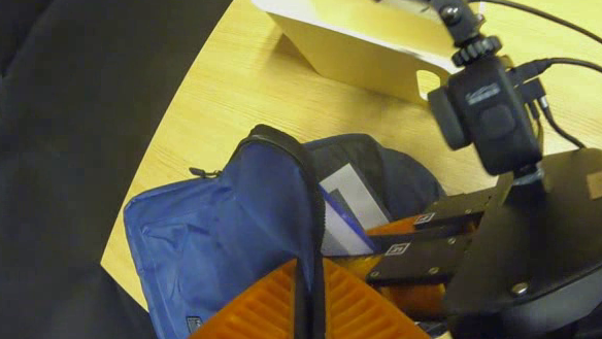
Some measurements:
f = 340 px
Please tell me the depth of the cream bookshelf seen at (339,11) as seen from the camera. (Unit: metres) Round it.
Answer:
I'd say 0.40 m.
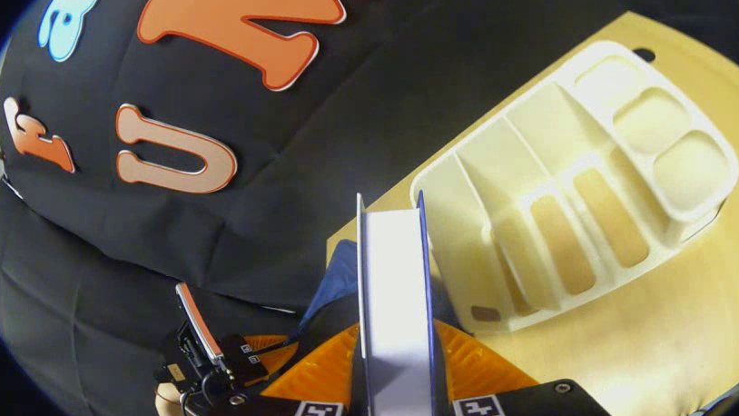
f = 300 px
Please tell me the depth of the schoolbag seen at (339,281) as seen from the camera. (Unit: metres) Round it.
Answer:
I'd say 0.57 m.
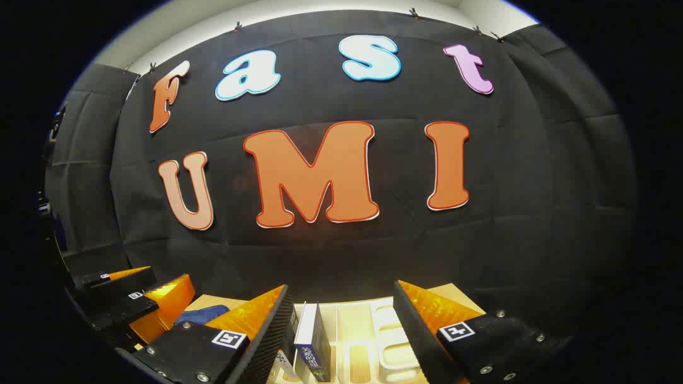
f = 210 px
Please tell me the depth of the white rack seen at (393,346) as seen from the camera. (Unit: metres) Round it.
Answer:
I'd say 0.28 m.
